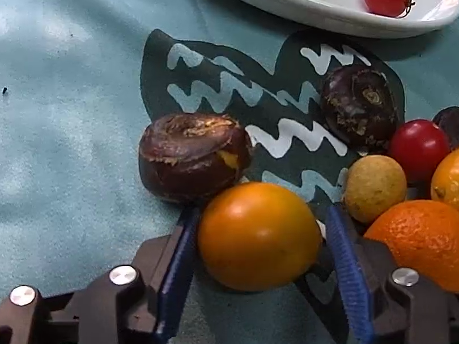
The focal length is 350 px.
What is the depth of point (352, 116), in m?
0.153
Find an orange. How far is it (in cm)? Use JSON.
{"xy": [258, 236], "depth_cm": 9.5}
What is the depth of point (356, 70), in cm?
16.7
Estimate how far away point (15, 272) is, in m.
0.094
